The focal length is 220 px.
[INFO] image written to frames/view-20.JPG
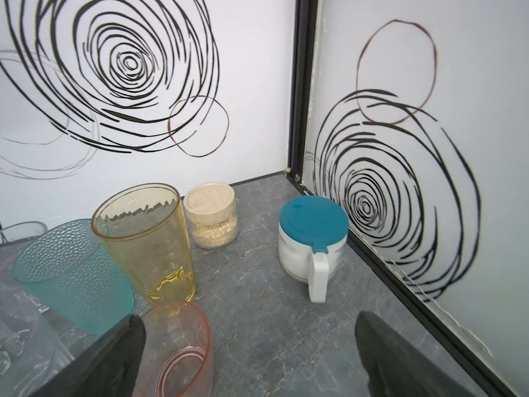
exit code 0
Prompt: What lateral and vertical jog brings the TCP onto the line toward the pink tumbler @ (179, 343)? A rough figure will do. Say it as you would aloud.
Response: Left by eight centimetres, down by seventeen centimetres.

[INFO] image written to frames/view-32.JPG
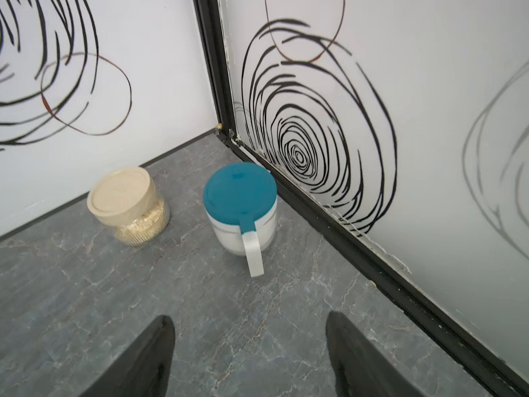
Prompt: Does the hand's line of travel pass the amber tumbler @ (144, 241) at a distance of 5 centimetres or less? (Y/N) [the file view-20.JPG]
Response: N.

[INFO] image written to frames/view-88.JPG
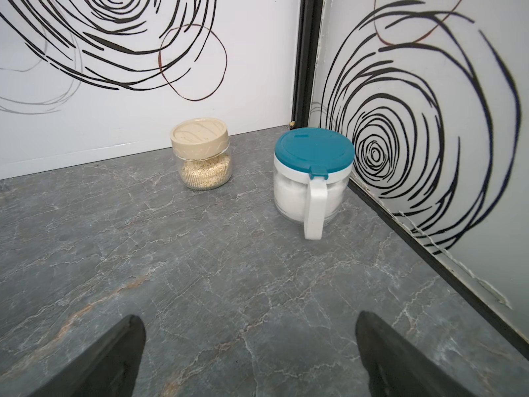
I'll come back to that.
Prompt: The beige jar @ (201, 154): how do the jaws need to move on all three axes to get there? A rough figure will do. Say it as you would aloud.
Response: Left by six centimetres, up by one centimetre, forward by twenty-two centimetres.

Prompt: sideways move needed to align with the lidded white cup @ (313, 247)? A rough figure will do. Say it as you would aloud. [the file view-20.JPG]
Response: Right by seven centimetres.

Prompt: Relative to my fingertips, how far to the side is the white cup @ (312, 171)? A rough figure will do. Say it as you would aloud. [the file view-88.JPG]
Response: Right by six centimetres.

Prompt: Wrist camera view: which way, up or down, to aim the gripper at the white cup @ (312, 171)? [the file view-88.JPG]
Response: Up.

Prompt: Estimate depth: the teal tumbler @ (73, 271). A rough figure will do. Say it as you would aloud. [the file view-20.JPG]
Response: Twenty centimetres.

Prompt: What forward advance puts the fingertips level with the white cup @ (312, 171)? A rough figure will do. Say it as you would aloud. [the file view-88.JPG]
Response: Thirteen centimetres.

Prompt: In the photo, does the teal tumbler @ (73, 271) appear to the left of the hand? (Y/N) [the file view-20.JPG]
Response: Y.

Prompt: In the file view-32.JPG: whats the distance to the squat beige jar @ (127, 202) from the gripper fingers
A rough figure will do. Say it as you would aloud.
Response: Twenty-three centimetres.

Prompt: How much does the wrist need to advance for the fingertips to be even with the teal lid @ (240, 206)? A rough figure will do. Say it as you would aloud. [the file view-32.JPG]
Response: Fourteen centimetres.

